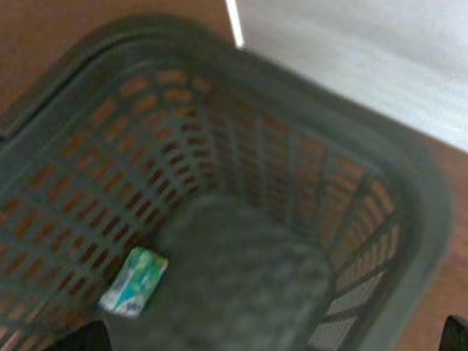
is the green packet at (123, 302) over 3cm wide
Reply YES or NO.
YES
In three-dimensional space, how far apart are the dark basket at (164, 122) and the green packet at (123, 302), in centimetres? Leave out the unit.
20.6
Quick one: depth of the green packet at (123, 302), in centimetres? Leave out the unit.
41.5
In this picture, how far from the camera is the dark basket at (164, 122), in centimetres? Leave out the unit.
36.3
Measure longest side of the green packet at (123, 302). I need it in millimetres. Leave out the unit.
78
